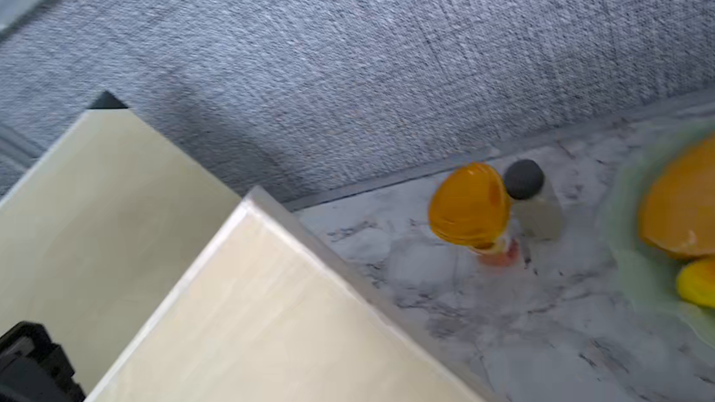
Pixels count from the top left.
the orange lid seen at (469, 206) measured width: 90 mm.
sensor-to-seasoning jar seen at (538, 209) distance: 495 mm.
